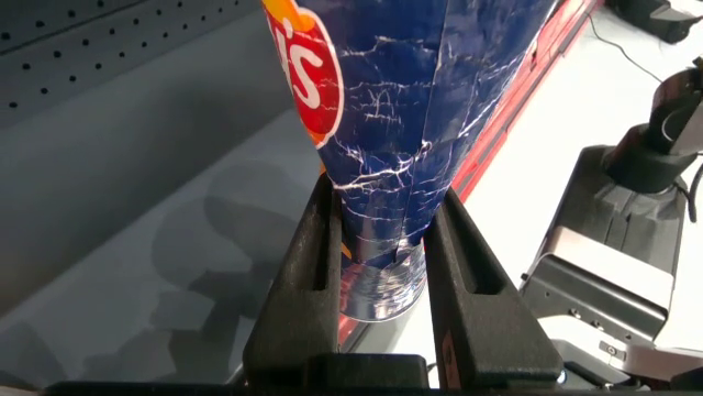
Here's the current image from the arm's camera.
What distance is the spot at <46, 158> from the camera at? Measure in centimeters.
The spot at <46, 158> has a depth from the camera of 28.2 cm.

Depth estimate for the spot at <587, 228>, please. Measure in centimeters.
The range from the camera to the spot at <587, 228> is 48.5 cm.

From the spot at <587, 228>, how far is the spot at <92, 243>? Measure in centimeters.
Taking depth into account, the spot at <587, 228> and the spot at <92, 243> are 55.3 cm apart.

farther from camera: the spot at <85, 95> or the spot at <92, 243>?
Of the spot at <85, 95> and the spot at <92, 243>, the more remote from the camera is the spot at <85, 95>.

